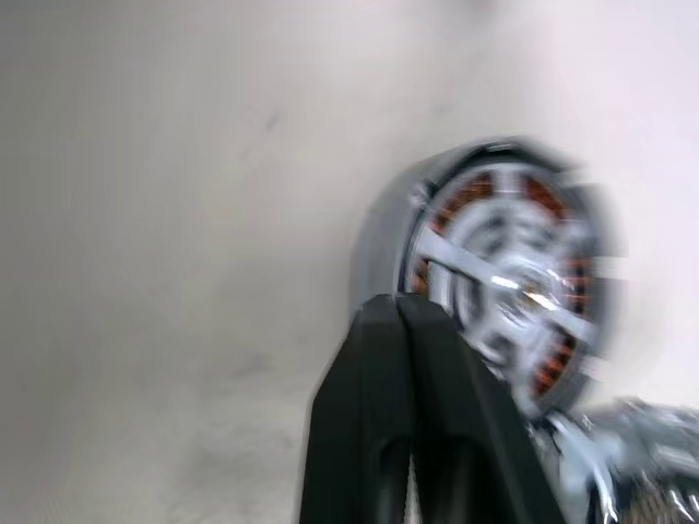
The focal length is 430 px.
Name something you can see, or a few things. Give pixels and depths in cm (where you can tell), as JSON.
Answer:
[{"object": "rotor", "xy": [511, 285], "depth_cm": 12.6}, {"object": "housing", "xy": [493, 274], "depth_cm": 12.4}, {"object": "pale table", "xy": [165, 219]}]

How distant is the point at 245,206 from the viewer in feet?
0.403

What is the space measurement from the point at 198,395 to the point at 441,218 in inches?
3.23

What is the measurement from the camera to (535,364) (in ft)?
0.421

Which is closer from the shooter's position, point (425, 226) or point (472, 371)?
point (472, 371)

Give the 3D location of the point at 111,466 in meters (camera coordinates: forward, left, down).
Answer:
(0.108, 0.059, 0.052)

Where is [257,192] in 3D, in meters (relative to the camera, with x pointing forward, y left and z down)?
(0.125, 0.025, -0.020)

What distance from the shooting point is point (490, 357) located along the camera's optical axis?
12.2 centimetres

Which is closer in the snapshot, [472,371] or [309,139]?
[472,371]

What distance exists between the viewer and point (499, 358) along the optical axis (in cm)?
12.3

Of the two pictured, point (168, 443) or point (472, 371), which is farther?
point (168, 443)

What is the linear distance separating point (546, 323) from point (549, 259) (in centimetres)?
2.0

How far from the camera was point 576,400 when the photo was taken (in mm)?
136

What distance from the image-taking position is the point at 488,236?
125 mm

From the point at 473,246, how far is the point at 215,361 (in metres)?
0.079

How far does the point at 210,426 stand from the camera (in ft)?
0.386

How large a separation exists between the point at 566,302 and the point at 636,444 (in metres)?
0.043

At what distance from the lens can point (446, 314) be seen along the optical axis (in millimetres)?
81
